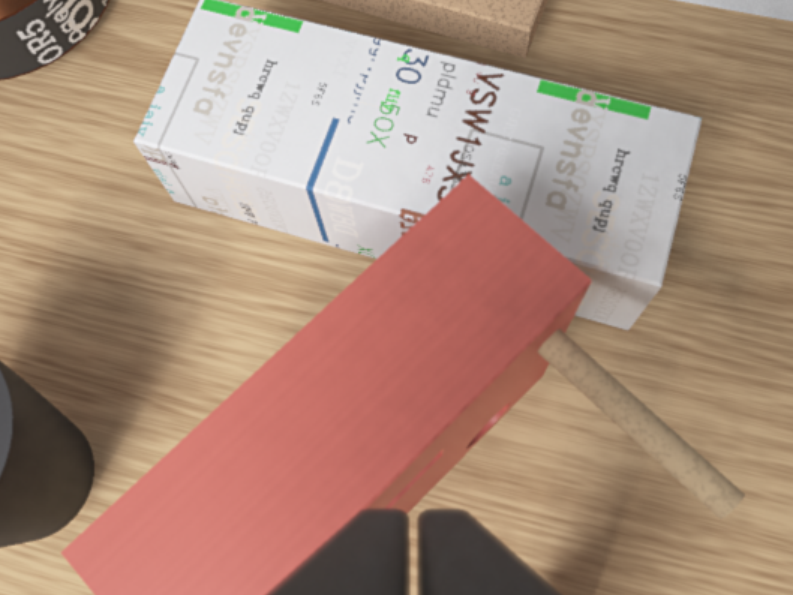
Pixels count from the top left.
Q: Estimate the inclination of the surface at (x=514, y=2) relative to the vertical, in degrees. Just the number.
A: 90
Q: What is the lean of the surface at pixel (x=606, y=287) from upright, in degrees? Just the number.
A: 0
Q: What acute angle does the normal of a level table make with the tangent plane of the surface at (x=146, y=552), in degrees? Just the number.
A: 90
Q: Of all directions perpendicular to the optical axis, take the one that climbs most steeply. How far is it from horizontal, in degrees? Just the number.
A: 19
